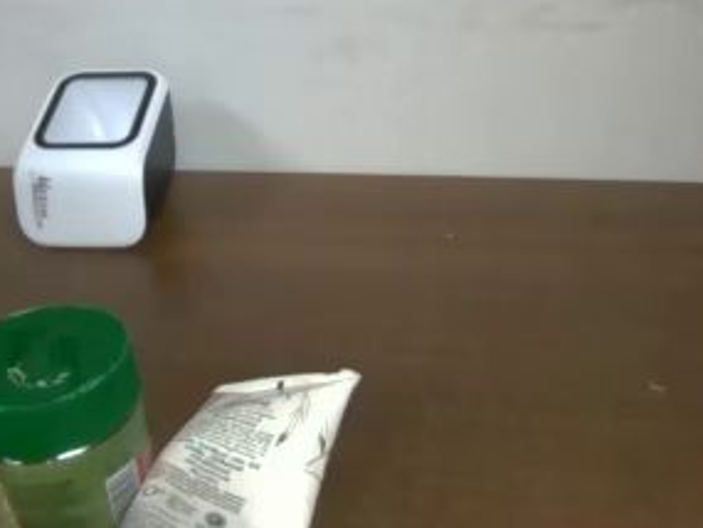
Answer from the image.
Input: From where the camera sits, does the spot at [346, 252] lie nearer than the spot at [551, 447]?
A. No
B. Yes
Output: A. No
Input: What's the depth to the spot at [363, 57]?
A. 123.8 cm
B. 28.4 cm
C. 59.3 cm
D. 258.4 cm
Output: C. 59.3 cm
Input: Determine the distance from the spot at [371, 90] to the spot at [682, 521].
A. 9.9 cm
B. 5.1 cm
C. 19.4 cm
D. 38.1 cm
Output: D. 38.1 cm
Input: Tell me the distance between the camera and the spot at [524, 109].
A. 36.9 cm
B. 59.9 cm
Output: B. 59.9 cm
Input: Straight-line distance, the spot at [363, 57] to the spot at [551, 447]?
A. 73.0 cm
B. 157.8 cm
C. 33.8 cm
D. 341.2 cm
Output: C. 33.8 cm
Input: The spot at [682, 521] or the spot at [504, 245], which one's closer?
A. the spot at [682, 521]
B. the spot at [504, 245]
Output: A. the spot at [682, 521]
